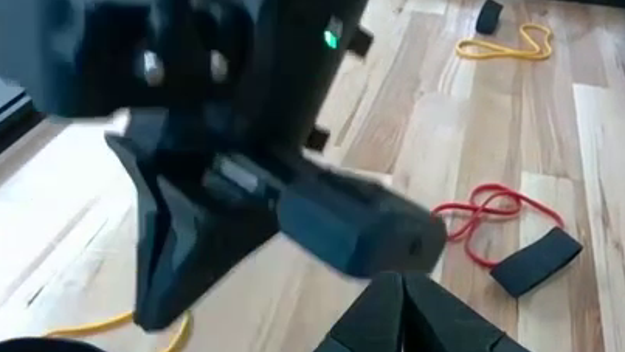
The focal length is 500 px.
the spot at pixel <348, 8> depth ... 6.8 in
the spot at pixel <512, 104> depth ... 16.3 in
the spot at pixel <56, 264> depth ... 11.7 in
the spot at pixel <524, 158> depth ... 14.1 in
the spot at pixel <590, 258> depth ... 11.2 in
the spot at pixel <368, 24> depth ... 21.2 in
